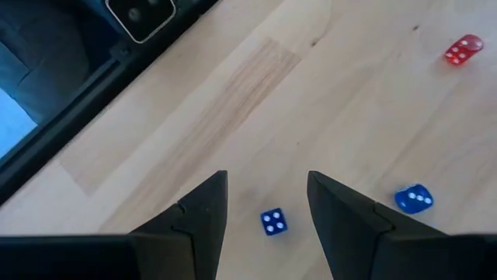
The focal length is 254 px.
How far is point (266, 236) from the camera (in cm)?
15.8
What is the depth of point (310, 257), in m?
0.152
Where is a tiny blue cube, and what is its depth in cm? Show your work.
Location: (272, 222)
Edge pixels: (270, 210), (277, 233)
Apparent size = √((277 - 270)² + (233 - 210)²) = 24 px
True size ≈ 1.3 cm
Distance from the camera = focal length × true size / apparent size = 254 × 1.3 / 24 = 13.8 cm
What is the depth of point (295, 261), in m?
0.152
